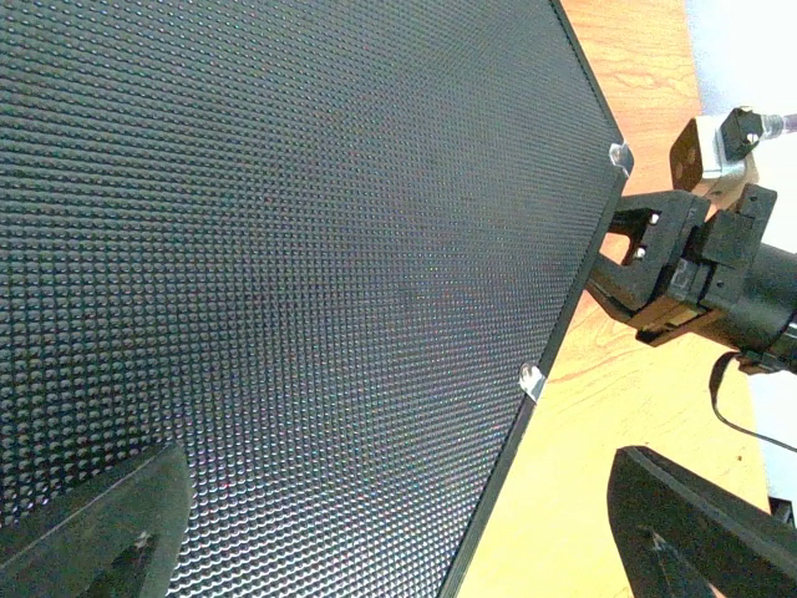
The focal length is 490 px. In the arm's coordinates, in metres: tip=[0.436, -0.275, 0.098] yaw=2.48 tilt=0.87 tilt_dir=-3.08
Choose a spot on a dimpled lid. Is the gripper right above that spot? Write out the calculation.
Dimpled lid: pixel (288, 249)
Where the gripper would land: (304, 449)
Gap right in the picture ≈ -0.005 m
Gap up in the picture ≈ 0.051 m
Picture right, in the arm's axes = (cos(yaw), sin(yaw)) = (cos(2.48), sin(2.48)) = (-0.789, 0.614)
Picture up, in the arm's axes = (-sin(yaw), cos(yaw)) = (-0.614, -0.789)
Move = gap right × picture right + gap up × picture up = -0.005 × (-0.789, 0.614) + 0.051 × (-0.614, -0.789) = (-0.027, -0.043) m
Target = tip + move = (0.436, -0.275) + (-0.027, -0.043) = (0.409, -0.318) m
Distance to move = √((-0.027)² + (-0.043)²) = 0.051 m
Lined up (within 0.02 m)? 0.051 ≥ 0.02, so no
